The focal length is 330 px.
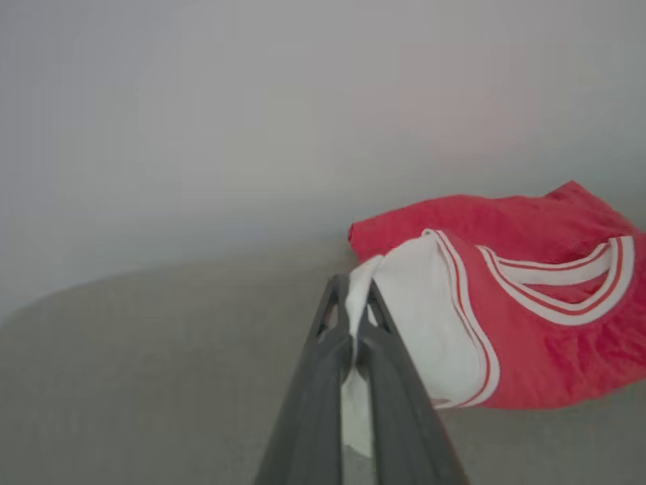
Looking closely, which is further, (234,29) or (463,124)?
(463,124)

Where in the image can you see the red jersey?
(569,336)

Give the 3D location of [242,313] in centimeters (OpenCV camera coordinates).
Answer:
(-6.5, 5.7, 27.5)

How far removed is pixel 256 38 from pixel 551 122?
0.371 metres

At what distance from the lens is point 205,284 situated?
294 mm

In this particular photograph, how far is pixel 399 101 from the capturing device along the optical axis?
13.76 inches

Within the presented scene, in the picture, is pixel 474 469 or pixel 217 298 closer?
pixel 474 469

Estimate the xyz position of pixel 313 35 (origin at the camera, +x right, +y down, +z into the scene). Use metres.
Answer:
(-0.008, -0.183, 0.285)

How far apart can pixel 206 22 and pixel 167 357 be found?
27.0 cm

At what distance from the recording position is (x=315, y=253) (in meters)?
0.307

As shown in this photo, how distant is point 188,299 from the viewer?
287 mm

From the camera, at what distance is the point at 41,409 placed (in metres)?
0.246

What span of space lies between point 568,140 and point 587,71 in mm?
107

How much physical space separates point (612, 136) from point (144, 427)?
632 mm

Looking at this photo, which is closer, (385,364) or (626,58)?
(385,364)

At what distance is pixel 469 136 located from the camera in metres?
0.399

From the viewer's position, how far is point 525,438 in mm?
210

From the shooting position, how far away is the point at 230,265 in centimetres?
30.4
